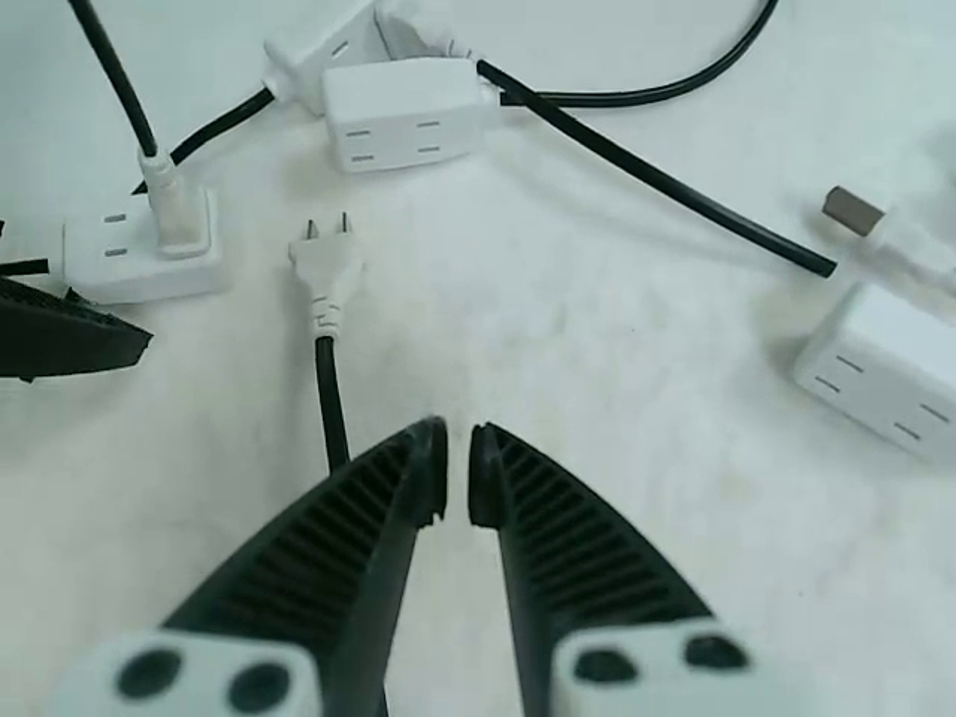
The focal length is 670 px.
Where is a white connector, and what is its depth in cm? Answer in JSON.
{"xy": [410, 112], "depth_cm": 20.7}
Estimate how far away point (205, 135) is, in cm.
23.4
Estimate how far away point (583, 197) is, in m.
0.216
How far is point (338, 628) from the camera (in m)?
0.082
